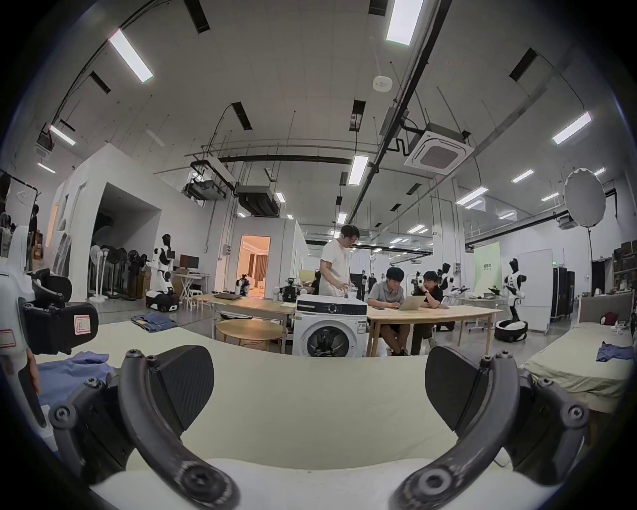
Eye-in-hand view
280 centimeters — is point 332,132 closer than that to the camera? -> nope
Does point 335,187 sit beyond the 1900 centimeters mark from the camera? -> nope
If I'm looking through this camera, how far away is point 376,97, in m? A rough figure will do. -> roughly 3.45 meters
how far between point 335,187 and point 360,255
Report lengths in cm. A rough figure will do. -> roughly 344 centimeters
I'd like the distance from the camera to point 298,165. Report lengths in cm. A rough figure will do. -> roughly 694 centimeters
